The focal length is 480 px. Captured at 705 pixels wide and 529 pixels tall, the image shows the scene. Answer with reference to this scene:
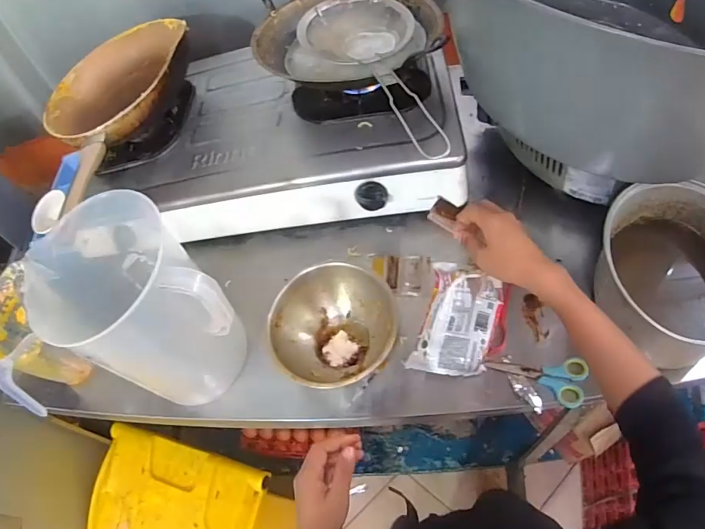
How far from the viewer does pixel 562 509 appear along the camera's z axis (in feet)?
3.568

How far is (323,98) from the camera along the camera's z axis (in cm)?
69.9

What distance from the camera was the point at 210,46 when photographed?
0.885 meters

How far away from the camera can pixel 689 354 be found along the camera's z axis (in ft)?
1.626

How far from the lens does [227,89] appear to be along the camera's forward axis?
2.569 feet

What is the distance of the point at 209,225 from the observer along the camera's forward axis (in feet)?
2.369

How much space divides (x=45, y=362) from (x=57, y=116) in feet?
1.469

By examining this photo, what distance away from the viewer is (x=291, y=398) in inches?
27.01

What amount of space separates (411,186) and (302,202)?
0.510ft

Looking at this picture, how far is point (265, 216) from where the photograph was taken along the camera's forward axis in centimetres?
70.1

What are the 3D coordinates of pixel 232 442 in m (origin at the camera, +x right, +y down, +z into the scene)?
(-0.319, 0.475, 1.188)

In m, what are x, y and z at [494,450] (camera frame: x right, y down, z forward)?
(0.361, 0.467, 1.109)

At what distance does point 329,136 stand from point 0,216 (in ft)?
2.375

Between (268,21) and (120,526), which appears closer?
(268,21)

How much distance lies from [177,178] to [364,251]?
1.024 ft

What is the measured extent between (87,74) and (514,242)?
2.610 ft

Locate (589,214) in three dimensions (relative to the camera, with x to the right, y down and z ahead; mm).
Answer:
(359, -76, 661)

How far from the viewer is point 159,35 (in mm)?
749

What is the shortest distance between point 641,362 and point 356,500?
42.70 inches
